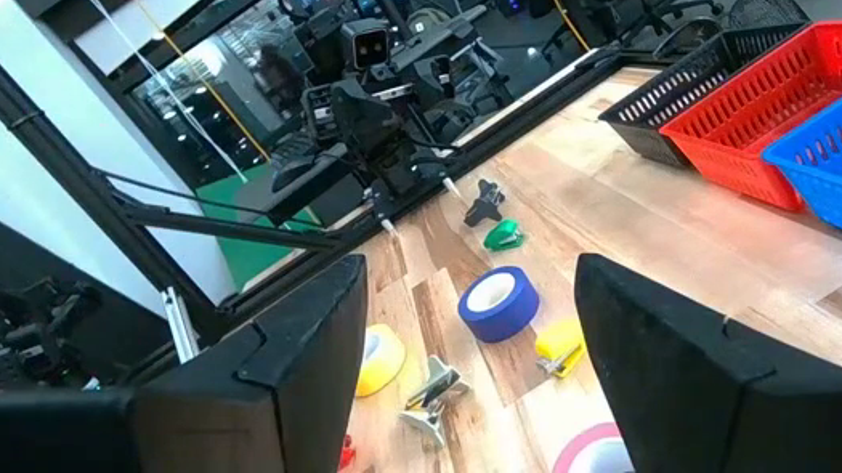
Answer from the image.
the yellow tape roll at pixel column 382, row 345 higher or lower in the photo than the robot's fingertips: lower
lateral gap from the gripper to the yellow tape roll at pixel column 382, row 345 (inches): left: 2.1
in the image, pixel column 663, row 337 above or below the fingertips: below
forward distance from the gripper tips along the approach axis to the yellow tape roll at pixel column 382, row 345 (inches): 11.1
